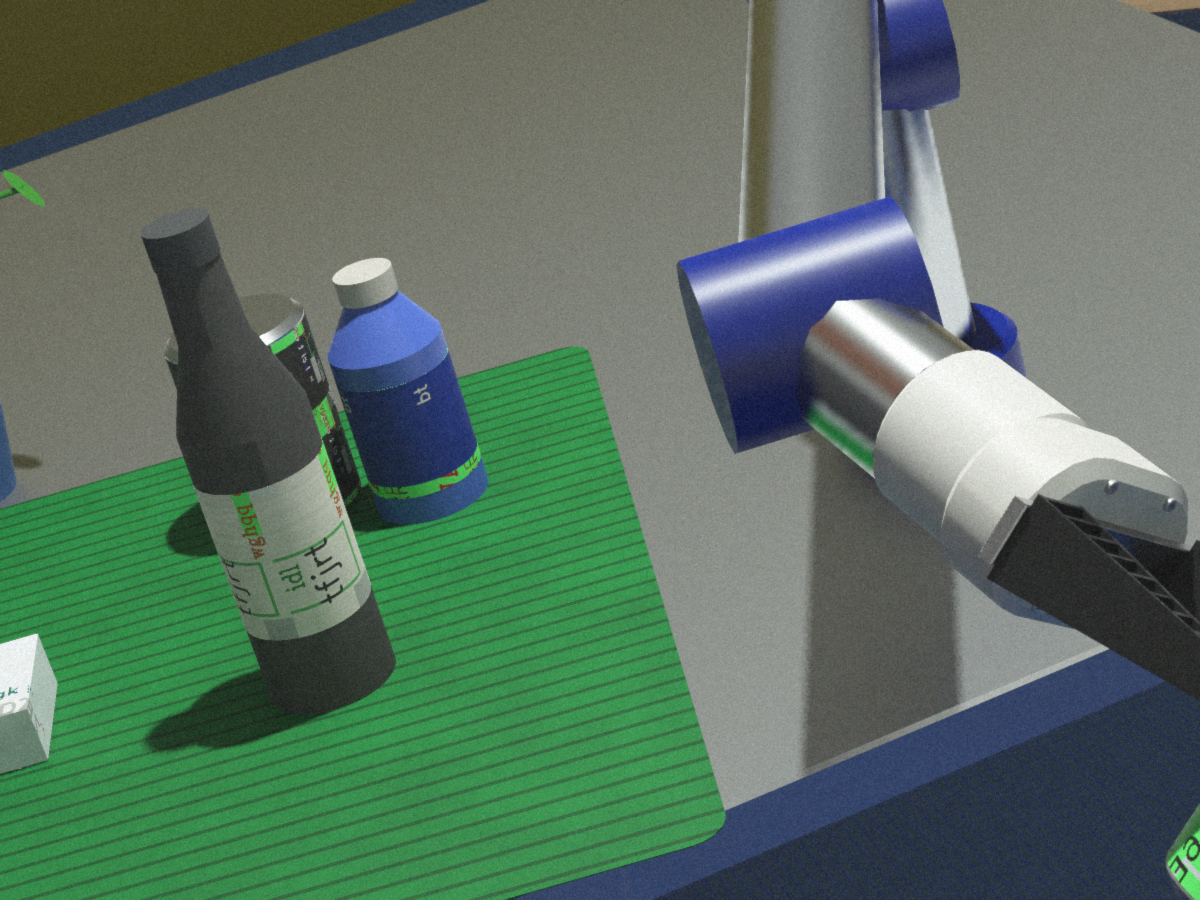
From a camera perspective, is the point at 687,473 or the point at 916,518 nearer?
the point at 916,518

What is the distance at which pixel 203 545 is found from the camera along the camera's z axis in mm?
1401

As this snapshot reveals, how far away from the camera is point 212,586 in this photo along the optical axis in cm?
135.6

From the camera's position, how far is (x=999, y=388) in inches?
34.50

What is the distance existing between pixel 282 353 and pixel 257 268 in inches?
16.68

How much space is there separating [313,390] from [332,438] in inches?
1.15

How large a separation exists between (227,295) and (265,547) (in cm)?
11.3

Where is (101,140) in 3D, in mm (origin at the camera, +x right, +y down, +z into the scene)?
(-390, -242, 2106)

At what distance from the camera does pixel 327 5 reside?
4830 mm

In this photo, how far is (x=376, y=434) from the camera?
1.34 m

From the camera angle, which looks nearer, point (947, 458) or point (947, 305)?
point (947, 458)

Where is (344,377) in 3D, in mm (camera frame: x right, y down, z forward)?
(-126, -36, 1332)

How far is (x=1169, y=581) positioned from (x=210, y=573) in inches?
24.62

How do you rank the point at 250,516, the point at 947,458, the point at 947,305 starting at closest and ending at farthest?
1. the point at 947,458
2. the point at 250,516
3. the point at 947,305

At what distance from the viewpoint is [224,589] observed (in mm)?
1349

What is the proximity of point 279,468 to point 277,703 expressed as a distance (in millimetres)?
124

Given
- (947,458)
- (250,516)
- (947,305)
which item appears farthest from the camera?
(947,305)

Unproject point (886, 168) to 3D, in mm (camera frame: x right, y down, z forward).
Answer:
(133, -131, 1249)

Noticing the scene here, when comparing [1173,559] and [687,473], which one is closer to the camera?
[1173,559]

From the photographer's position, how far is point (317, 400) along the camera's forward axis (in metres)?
1.36

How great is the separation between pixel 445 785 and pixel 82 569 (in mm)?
358

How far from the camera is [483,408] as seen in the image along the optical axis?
4.806 feet

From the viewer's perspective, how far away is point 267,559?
1178 mm
